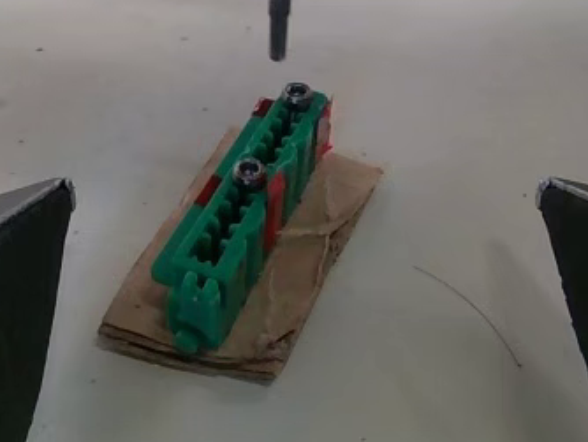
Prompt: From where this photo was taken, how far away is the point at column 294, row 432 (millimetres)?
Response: approx. 98 mm

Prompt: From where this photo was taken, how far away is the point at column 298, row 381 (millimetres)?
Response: approx. 103 mm

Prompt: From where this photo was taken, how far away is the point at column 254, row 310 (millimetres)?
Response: approx. 107 mm

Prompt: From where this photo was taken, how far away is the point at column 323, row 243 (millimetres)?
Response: approx. 116 mm

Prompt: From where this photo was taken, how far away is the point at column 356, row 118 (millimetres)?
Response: approx. 145 mm

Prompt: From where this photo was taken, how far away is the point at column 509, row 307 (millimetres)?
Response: approx. 113 mm

